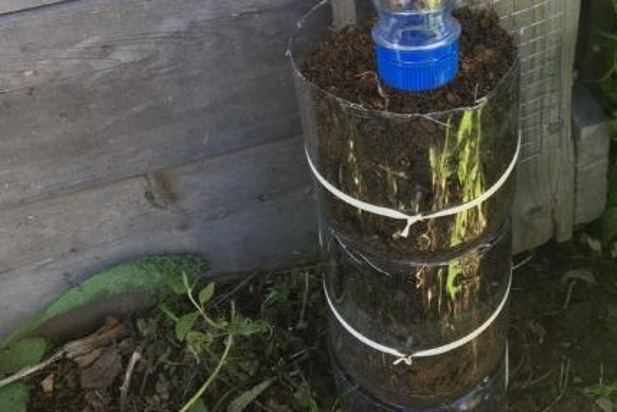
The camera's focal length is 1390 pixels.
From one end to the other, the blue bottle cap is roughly 3.1 cm.
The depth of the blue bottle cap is 52.9 cm.
